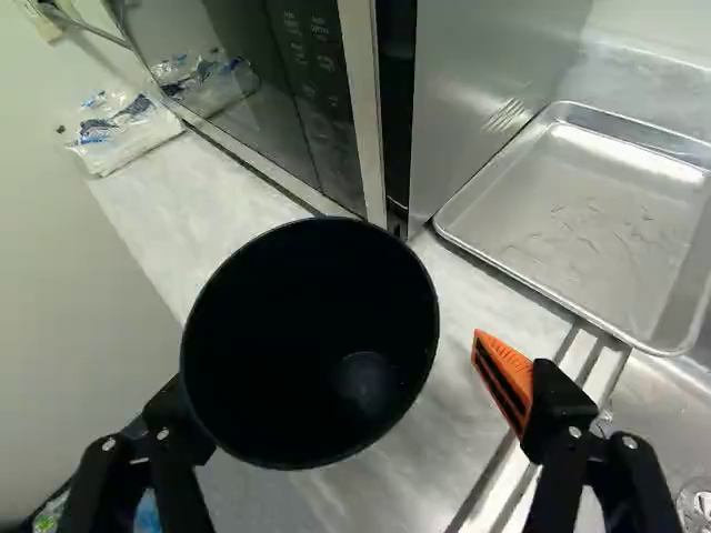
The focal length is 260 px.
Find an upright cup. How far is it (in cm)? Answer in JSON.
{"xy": [311, 344], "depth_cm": 16.9}
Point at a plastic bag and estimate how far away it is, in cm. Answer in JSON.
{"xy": [121, 129], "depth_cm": 40.3}
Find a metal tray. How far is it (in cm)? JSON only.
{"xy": [612, 211], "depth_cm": 28.3}
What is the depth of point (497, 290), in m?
0.248
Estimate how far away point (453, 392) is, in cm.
20.9
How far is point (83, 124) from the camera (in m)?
0.406
